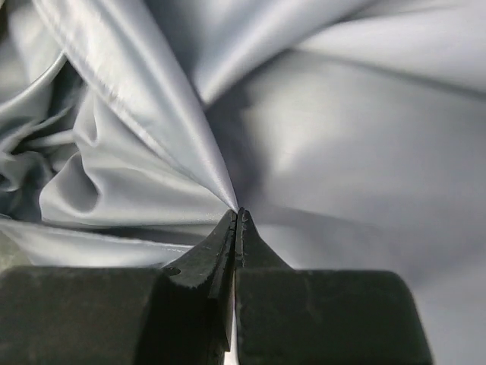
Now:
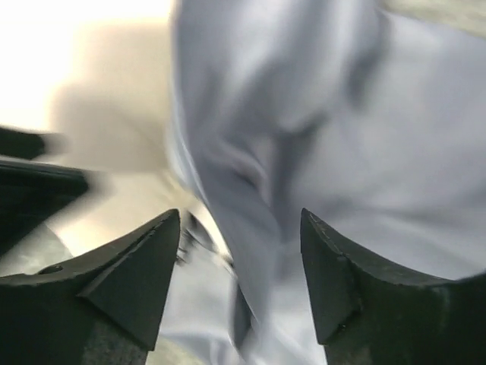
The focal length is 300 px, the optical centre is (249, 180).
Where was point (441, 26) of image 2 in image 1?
out of view
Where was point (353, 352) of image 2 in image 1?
on the gripper
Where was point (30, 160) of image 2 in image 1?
out of view
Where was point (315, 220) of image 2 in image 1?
on the gripper
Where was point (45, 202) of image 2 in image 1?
out of view
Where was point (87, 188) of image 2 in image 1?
moved
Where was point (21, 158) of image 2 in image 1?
out of view
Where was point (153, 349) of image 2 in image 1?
on the gripper
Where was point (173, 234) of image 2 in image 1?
on the gripper
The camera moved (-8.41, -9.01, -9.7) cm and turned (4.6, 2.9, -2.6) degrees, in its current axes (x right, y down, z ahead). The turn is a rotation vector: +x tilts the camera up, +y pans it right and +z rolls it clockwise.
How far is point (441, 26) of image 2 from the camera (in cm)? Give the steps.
Match in image 1: out of view, so can't triangulate
Depth by eye ≈ 20.9 cm
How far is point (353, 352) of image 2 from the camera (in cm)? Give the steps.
Match in image 1: it moves with the camera, so can't triangulate
Depth by eye ≈ 7.6 cm
